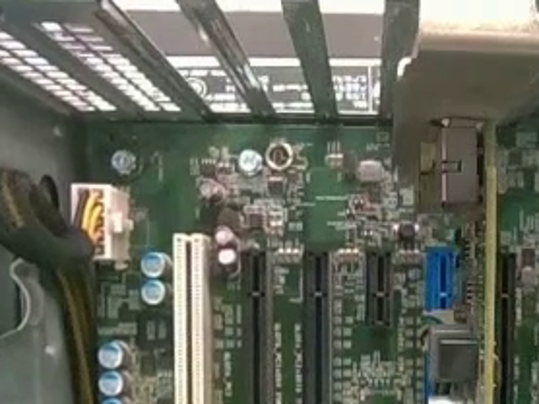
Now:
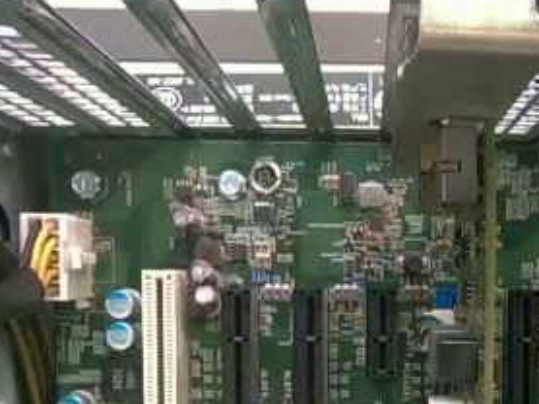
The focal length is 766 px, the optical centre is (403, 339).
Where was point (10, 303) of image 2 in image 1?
[69, 254]
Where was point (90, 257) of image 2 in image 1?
[128, 223]
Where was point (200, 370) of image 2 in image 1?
[222, 323]
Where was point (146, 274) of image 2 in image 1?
[177, 238]
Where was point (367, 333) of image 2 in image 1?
[366, 290]
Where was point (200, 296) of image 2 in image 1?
[223, 257]
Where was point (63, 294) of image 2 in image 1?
[107, 253]
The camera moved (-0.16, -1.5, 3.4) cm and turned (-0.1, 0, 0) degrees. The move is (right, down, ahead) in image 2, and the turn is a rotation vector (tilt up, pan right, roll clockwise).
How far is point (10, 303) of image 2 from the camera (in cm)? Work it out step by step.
Match in image 1: (69, 254)
Lens distortion: small
Without the rotation = (69, 254) rotated by (0.1, 0, 0) degrees = (69, 253)
Parallax in x = 69 − 10 = 59 px
Pixels from centre = 69 − 403 = -334 px
Depth = (focal length × move right − pixels from centre × move ahead) / parallax = (766 × (-0.16) − (-334) × 3.4) / 59 = (-122.56 − (-1135.6)) / 59 = 1013.04 / 59 = 17.2 cm
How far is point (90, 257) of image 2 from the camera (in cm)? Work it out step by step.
Match in image 1: (128, 223)
Lens distortion: small
Without the rotation = (128, 223) rotated by (0.1, 0, 0) degrees = (128, 222)
Parallax in x = 128 − 90 = 38 px
Pixels from centre = 128 − 403 = -275 px
Depth = (focal length × move right − pixels from centre × move ahead) / parallax = (766 × (-0.16) − (-275) × 3.4) / 38 = (-122.56 − (-935)) / 38 = 812.44 / 38 = 21.4 cm
